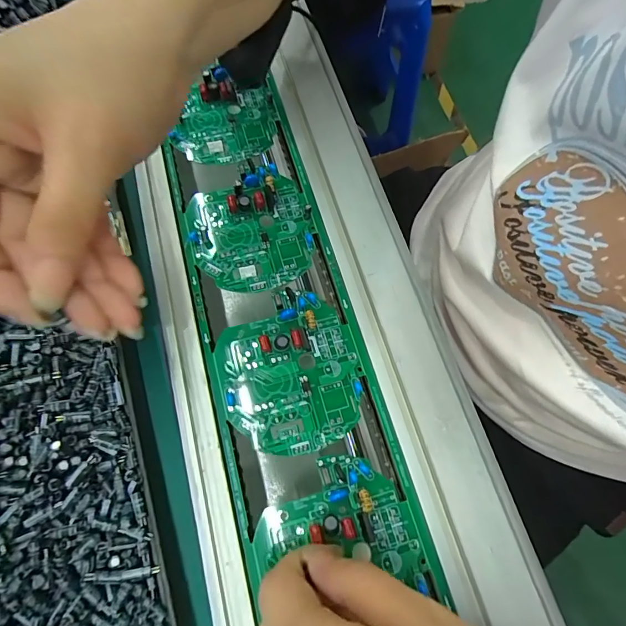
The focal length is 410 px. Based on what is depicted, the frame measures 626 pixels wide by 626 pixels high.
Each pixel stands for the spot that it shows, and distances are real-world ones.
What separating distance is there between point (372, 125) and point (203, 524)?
1.373 metres

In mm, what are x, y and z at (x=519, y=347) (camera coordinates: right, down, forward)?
(138, 23, 275)

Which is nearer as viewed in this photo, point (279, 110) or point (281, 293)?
point (281, 293)

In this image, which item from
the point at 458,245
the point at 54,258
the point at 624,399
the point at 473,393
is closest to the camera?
the point at 54,258

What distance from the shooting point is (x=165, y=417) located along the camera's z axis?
22.4 cm

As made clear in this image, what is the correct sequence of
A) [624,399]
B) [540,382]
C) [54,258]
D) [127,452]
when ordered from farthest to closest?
[540,382] > [624,399] > [127,452] > [54,258]

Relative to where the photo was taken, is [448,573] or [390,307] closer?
[448,573]

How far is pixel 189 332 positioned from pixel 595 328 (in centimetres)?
22.0

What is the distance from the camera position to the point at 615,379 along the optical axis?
0.731ft

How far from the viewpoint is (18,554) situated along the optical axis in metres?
0.167

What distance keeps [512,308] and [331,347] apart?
0.135m

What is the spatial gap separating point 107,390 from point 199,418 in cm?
5.0

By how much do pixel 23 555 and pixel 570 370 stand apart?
0.970 feet

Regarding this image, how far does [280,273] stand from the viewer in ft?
0.889

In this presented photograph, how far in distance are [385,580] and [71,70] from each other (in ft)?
0.707

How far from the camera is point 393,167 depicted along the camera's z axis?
2.987ft

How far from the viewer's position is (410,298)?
256 millimetres

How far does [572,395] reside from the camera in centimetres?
24.5

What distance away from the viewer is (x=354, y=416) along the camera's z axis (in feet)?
0.786

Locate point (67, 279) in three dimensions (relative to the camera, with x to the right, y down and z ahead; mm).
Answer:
(-88, -12, 147)

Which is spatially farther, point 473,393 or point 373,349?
point 473,393

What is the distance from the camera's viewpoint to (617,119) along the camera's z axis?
0.620 ft

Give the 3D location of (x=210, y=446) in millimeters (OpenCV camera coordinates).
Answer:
(-56, 73, 224)
